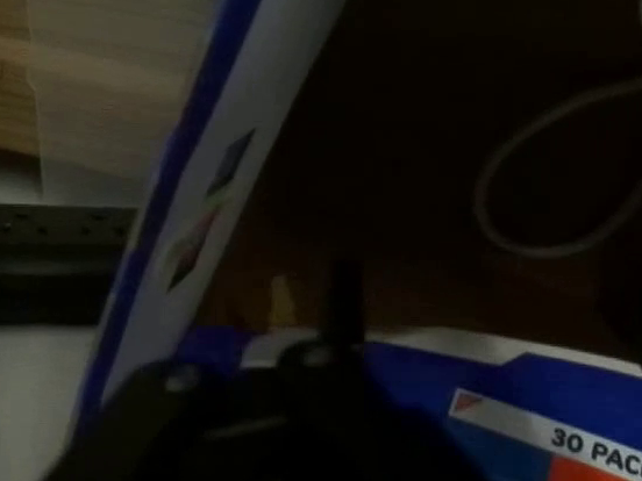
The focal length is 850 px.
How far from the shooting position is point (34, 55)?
0.40 metres

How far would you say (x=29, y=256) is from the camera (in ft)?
1.04

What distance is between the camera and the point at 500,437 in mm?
211

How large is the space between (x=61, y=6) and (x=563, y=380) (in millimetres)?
284

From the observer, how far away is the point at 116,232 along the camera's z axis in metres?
0.34

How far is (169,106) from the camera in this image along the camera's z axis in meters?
0.40

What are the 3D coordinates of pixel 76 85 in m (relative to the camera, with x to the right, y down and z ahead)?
(-0.114, -0.073, 0.399)

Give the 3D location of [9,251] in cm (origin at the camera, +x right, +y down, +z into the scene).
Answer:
(-11.3, 0.4, 31.6)

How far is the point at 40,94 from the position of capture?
40.4 cm

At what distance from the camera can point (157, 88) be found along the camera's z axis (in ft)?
1.29

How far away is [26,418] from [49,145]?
0.574 feet

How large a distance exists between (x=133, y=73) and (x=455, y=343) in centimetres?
22.7

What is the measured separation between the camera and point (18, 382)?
0.958ft

